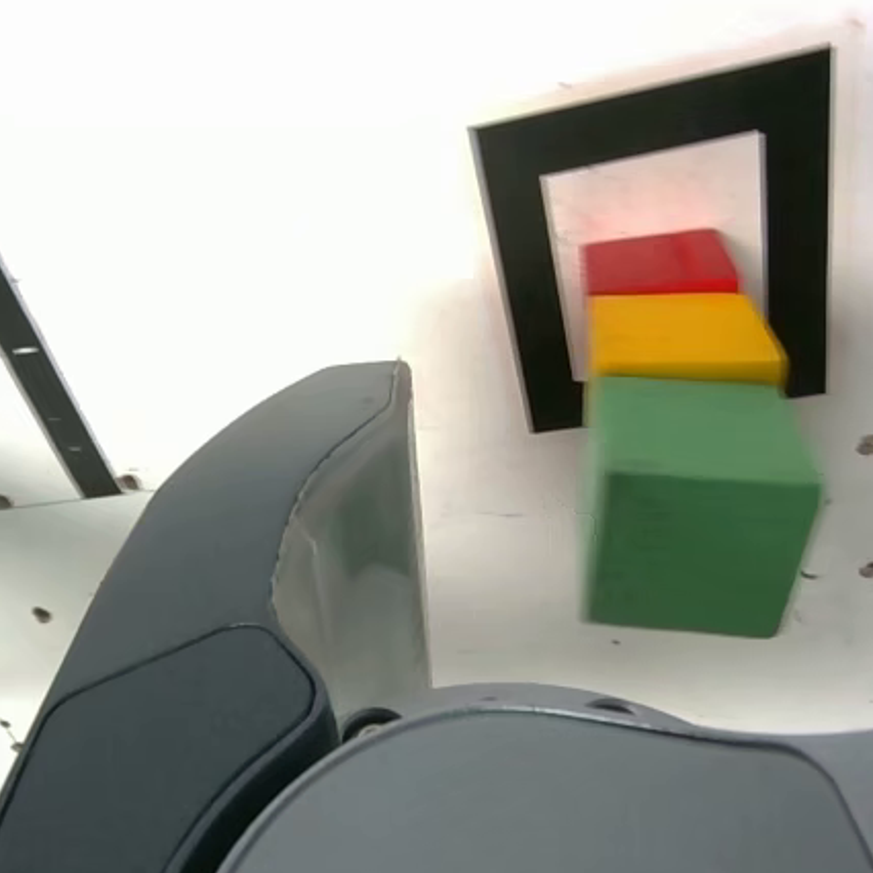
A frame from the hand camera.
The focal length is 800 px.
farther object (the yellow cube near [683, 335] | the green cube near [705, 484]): the yellow cube
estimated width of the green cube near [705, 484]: 39 mm
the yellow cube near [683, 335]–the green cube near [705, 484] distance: 56 mm
